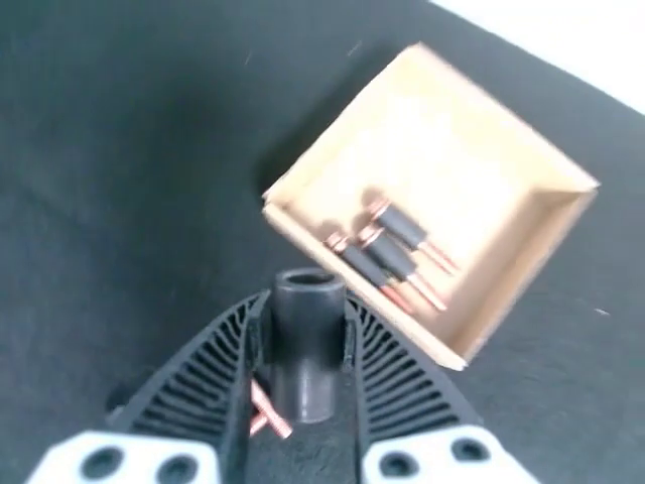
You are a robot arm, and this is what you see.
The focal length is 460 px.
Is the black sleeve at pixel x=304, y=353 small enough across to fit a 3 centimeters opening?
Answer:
yes
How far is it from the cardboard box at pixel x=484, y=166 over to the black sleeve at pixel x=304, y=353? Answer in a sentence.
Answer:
I get 26.8 centimeters.
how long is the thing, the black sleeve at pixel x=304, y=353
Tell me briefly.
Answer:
About 4.2 centimeters.
